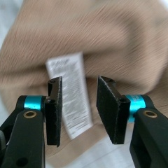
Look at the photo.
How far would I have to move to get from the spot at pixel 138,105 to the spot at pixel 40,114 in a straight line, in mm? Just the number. 48
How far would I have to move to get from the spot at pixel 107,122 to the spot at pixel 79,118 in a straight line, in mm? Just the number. 79
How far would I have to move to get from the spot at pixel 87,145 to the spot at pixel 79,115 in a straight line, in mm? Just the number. 35
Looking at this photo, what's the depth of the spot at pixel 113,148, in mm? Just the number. 170
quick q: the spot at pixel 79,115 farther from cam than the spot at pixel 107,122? yes
